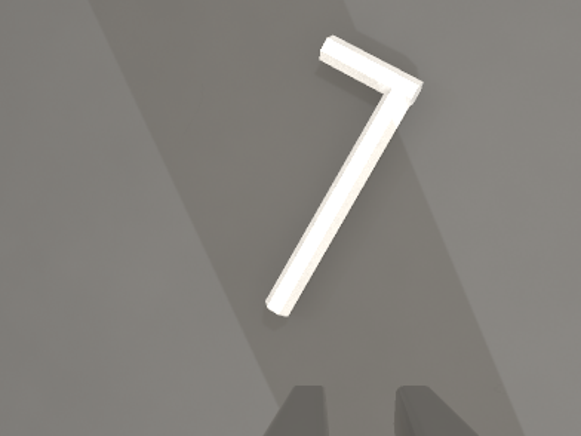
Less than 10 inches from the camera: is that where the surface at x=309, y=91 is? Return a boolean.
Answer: True
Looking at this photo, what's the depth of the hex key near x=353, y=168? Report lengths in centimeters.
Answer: 19.8
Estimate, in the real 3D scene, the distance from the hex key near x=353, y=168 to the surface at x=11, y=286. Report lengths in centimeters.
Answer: 14.0
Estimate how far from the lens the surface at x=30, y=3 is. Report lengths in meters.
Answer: 0.240
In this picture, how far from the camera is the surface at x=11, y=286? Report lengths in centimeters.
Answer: 24.0
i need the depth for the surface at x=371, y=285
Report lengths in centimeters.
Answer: 20.4
